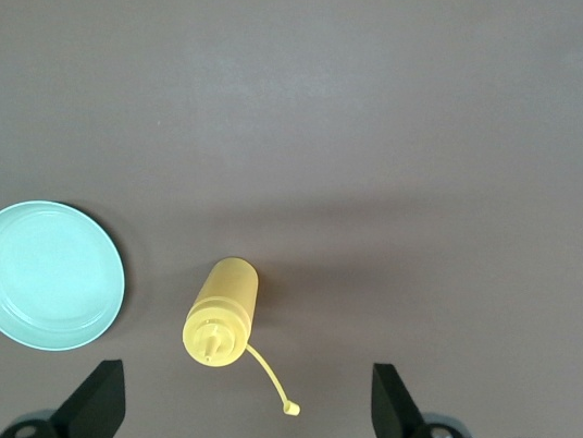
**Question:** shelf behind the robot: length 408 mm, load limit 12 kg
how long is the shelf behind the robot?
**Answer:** the shelf behind the robot is 408 mm long.

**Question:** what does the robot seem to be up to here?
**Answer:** it looks like the gripper is open and lined up to pick up the yellow squeeze bottle.

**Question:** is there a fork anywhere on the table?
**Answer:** no, there's no fork

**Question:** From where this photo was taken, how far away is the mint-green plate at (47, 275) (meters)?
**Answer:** 0.542

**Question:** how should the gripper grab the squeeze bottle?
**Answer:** close gently around the body so it doesn't get squeezed, and keep clear of the dangling cap strap.

